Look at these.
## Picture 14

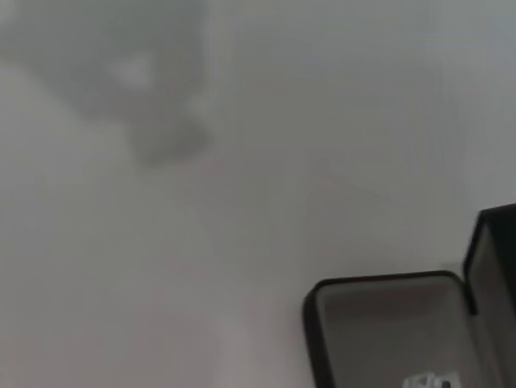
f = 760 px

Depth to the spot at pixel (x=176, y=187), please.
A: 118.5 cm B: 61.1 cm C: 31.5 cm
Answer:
C: 31.5 cm
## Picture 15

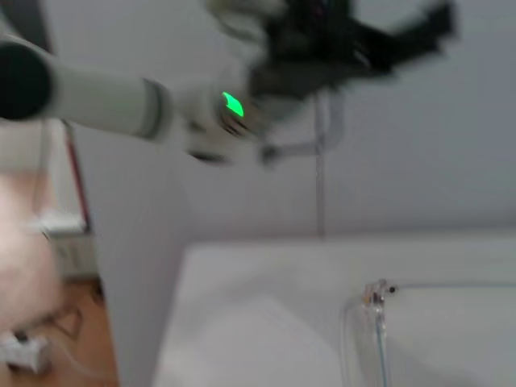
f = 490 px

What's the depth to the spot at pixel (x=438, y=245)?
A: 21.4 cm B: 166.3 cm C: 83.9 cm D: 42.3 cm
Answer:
C: 83.9 cm
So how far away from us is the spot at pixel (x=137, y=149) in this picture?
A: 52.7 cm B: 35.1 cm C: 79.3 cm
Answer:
C: 79.3 cm
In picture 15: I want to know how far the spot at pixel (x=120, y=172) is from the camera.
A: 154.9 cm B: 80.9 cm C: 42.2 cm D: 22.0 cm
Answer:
B: 80.9 cm
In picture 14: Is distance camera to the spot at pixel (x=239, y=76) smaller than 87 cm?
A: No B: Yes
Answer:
B: Yes
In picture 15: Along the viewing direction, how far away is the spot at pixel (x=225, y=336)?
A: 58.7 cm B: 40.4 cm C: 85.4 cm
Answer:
A: 58.7 cm
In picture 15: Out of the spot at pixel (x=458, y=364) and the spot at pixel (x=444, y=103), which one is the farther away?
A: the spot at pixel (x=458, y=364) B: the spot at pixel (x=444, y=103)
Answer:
B: the spot at pixel (x=444, y=103)
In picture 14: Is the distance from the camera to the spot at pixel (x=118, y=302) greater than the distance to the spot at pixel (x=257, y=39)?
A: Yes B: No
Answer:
B: No
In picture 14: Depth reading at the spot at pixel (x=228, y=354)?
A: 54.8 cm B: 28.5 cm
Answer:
B: 28.5 cm
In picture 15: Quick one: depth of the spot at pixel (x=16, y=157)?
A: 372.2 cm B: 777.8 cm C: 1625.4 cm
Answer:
A: 372.2 cm
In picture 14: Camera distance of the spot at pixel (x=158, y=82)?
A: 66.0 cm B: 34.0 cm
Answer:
B: 34.0 cm
